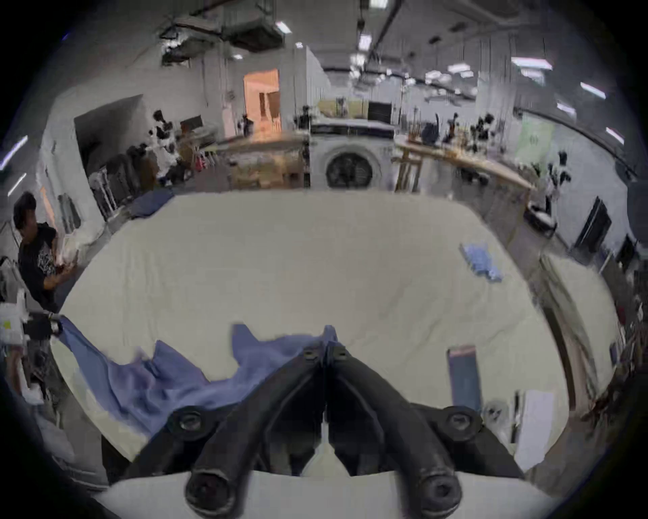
distance the dark phone at pixel (463, 376) and the spot at (210, 331)
In centimetres, please.
Answer: 59.4 centimetres
Would you say the spot at (405, 320) lies more than 30 centimetres from where the camera is? Write 1 for yes and 0 for no.
Answer: 1
For this image, determine the depth of the dark phone at pixel (463, 376). In centimetres, please.
Answer: 29.7 centimetres
